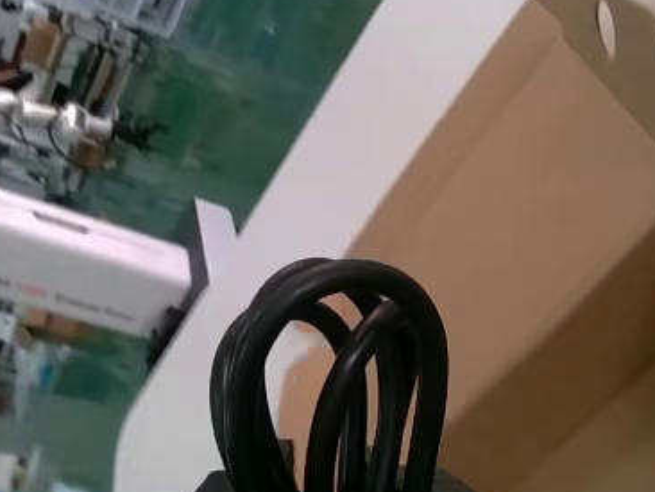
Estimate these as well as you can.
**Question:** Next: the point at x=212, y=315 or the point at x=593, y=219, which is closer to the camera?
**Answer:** point at x=593, y=219

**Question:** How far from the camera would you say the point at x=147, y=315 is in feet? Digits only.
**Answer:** 7.4

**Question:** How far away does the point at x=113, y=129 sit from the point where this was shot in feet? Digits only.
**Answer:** 8.5

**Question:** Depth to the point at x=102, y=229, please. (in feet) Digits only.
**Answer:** 7.4

